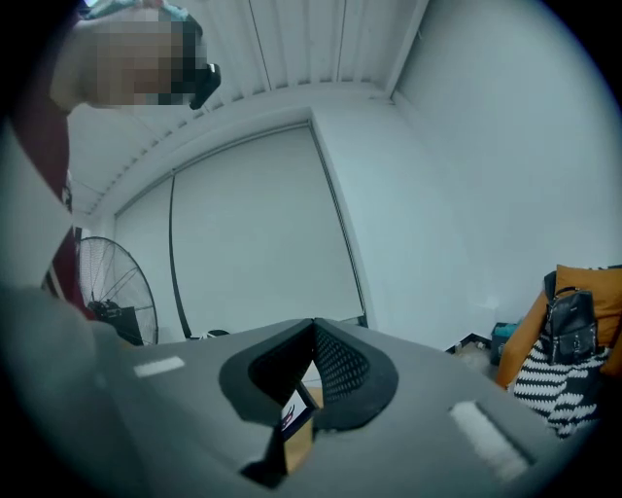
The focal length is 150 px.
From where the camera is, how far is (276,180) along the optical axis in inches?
49.66

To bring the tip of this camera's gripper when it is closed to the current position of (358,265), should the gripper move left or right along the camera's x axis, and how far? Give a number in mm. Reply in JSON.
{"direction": "right", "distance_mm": 350}

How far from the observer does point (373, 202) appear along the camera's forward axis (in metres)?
1.010

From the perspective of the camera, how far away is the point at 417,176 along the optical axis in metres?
1.035

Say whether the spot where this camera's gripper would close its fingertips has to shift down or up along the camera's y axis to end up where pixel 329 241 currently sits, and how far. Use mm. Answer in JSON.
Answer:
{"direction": "up", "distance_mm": 93}

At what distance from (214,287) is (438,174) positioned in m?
2.299

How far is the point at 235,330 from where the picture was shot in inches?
43.44

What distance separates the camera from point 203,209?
4.080ft

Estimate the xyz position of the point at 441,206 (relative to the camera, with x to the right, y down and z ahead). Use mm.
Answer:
(1098, -341, 994)

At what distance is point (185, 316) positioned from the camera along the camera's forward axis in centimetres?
112.4

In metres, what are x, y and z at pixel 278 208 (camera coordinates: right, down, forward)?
(-0.295, -0.327, 1.224)

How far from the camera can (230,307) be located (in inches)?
44.28

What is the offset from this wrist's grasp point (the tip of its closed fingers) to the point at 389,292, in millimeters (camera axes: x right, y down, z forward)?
(534, 262, 818)

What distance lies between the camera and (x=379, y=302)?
3.007 feet

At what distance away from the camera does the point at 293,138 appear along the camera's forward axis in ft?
4.351

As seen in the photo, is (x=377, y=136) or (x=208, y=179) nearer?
(x=377, y=136)

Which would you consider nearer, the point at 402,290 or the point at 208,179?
the point at 402,290

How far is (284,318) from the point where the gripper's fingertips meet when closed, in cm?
115.6

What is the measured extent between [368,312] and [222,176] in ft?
6.054

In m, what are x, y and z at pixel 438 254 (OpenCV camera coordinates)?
(0.987, 0.060, 0.945)

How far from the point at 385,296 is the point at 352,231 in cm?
50.8

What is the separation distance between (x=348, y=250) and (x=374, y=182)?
57.6 centimetres

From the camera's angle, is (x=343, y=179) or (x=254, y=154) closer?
(x=343, y=179)

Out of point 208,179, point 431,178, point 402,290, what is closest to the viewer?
point 402,290

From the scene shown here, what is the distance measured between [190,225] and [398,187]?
1.953m

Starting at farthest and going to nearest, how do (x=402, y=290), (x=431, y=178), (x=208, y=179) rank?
(x=208, y=179) > (x=431, y=178) > (x=402, y=290)

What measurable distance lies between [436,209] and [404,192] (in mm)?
328
